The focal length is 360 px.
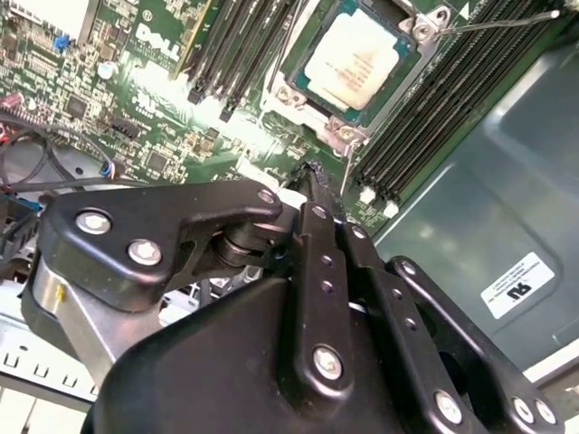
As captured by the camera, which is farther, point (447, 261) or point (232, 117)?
point (232, 117)

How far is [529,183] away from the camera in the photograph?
0.17 metres

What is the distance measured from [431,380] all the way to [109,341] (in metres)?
0.06

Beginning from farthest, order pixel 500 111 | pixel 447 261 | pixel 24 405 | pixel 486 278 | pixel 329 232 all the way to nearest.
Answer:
pixel 24 405 > pixel 500 111 > pixel 447 261 > pixel 486 278 > pixel 329 232

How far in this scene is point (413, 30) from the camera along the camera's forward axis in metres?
0.20

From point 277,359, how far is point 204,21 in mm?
171

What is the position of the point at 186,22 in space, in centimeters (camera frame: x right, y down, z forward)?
(-5.8, -10.9, 20.2)

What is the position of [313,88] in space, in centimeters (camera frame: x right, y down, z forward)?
(1.5, -7.5, 21.3)

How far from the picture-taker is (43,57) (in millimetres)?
213

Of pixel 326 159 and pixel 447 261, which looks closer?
pixel 447 261

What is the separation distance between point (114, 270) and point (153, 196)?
0.092 ft

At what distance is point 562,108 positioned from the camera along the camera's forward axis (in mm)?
184

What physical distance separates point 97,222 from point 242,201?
4.5 centimetres

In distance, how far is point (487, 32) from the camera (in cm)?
20.0

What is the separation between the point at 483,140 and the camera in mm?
221

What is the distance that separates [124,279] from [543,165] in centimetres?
19.3

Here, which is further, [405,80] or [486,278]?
[405,80]

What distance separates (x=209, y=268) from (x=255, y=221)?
0.067 ft

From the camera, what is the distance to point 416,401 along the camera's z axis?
2.63 inches

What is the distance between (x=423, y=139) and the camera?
0.23m

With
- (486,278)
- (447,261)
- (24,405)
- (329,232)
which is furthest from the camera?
(24,405)

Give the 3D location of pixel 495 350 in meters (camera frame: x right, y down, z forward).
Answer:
(0.059, 0.039, 0.101)

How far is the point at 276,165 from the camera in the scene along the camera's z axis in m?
0.25
